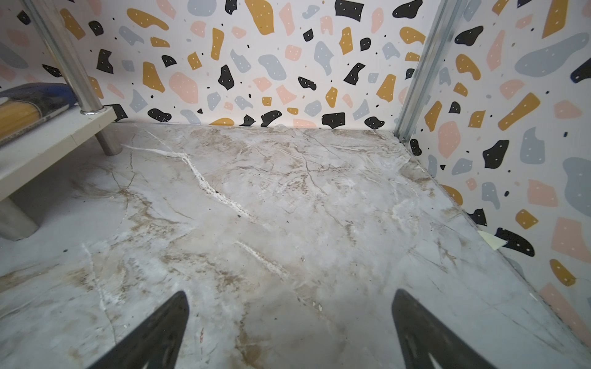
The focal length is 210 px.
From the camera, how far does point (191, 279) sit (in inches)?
7.74

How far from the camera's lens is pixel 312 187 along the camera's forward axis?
30.7 centimetres

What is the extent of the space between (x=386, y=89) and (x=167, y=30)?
45.3 cm

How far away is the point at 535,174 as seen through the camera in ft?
0.863

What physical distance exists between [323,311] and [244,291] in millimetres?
73

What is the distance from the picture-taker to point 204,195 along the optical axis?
0.924ft

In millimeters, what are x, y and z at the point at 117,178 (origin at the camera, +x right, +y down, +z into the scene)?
(-249, -5, 299)

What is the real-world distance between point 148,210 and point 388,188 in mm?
330

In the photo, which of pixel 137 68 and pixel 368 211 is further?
pixel 137 68

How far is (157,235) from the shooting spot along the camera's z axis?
0.231 m

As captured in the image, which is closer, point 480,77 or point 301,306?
point 301,306

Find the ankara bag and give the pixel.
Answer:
[19,113]

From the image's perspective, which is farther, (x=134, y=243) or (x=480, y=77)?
(x=480, y=77)

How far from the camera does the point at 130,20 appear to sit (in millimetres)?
373

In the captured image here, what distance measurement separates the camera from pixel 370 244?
23.5 cm

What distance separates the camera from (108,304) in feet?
0.581

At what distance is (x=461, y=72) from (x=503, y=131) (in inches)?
5.18

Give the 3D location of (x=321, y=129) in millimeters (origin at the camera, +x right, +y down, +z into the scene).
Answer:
(75, -121, 506)
